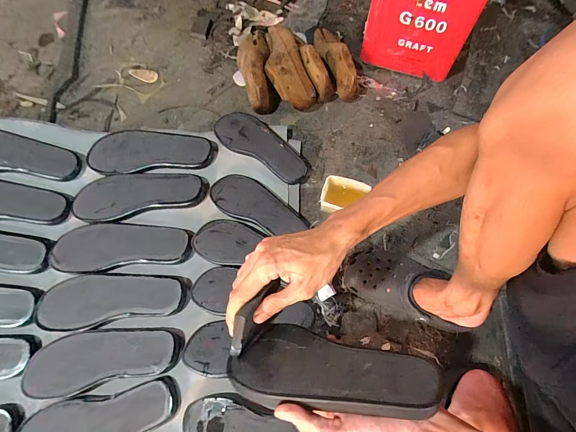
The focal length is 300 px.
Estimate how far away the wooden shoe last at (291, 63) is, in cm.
74.6
